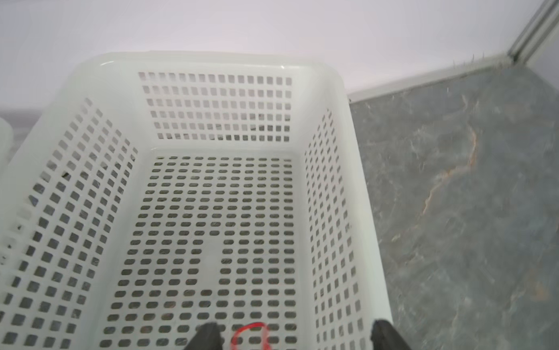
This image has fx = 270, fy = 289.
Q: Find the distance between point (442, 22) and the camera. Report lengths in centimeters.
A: Around 42.3 centimeters
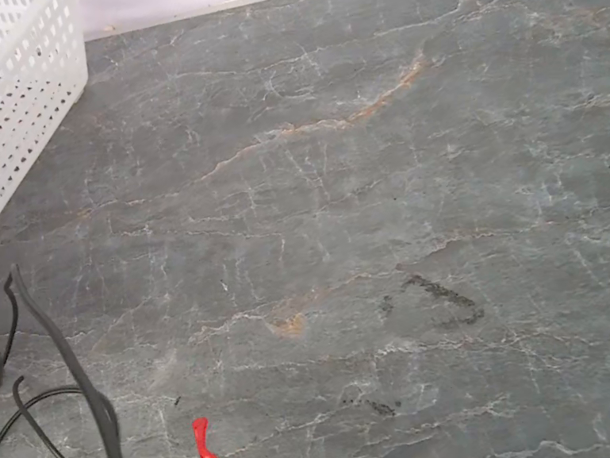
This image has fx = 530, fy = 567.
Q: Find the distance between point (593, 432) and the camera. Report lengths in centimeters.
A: Around 27.6 centimeters
